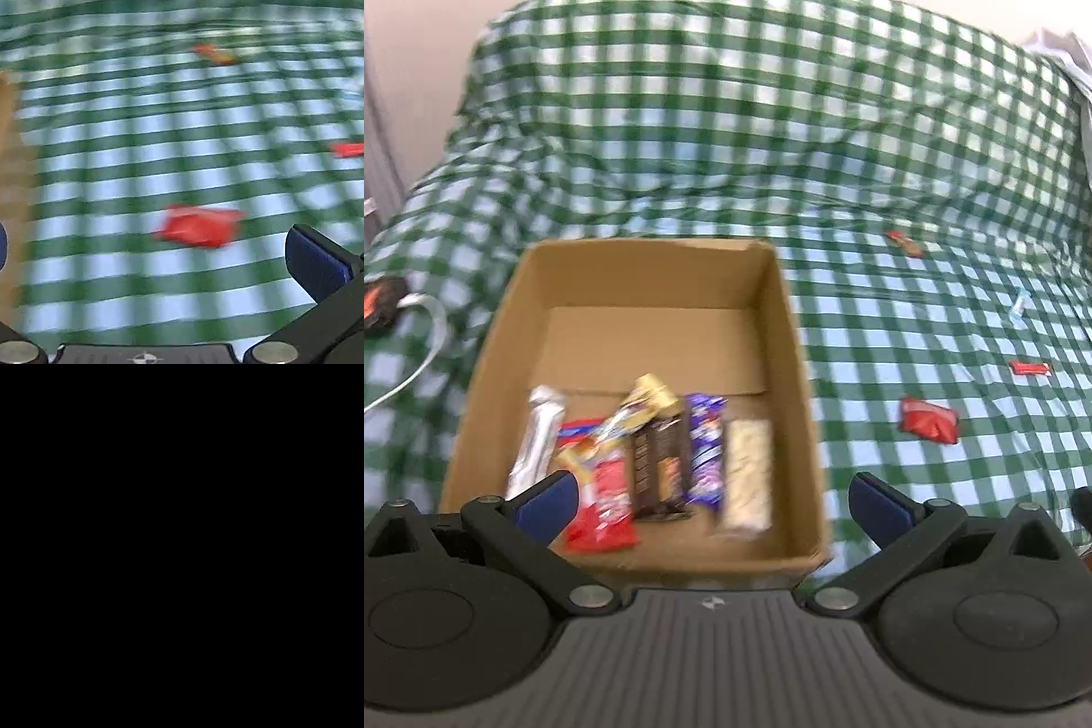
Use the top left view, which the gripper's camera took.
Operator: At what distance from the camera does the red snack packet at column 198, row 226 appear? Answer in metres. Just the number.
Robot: 0.436
